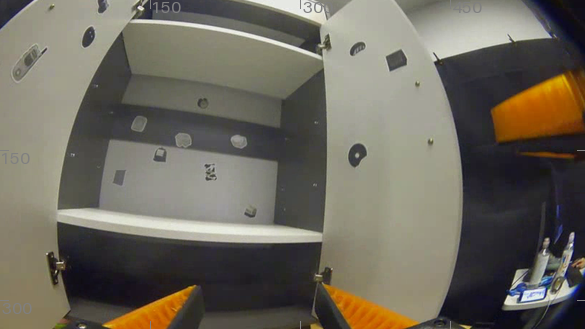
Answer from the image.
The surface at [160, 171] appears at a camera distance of 53.9 cm.
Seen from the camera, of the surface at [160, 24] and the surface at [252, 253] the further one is the surface at [252, 253].
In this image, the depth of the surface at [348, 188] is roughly 38.8 cm.
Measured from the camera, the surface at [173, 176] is 55.7 cm away.
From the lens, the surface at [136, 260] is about 44.3 cm away.
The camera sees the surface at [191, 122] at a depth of 59.4 cm.
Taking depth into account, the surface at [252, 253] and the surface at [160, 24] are 70.1 cm apart.
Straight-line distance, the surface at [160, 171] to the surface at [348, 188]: 47.2 cm.
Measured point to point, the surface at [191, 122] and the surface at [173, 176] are 18.2 cm apart.
